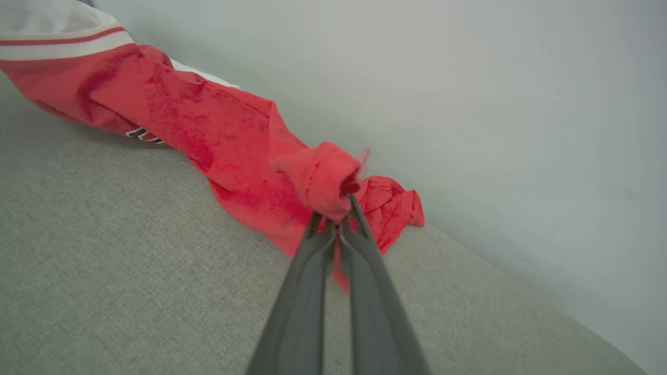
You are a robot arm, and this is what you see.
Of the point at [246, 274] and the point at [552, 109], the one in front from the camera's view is the point at [246, 274].
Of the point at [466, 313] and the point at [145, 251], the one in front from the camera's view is the point at [145, 251].
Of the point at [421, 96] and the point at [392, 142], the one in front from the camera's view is the point at [421, 96].
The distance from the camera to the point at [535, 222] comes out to 34 centimeters.
